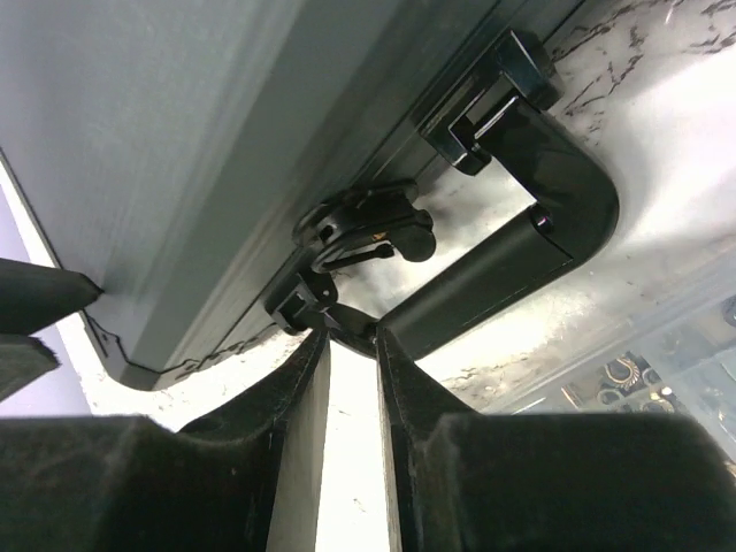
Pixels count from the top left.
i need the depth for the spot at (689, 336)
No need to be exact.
14 cm
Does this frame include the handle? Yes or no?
yes
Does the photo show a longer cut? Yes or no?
no
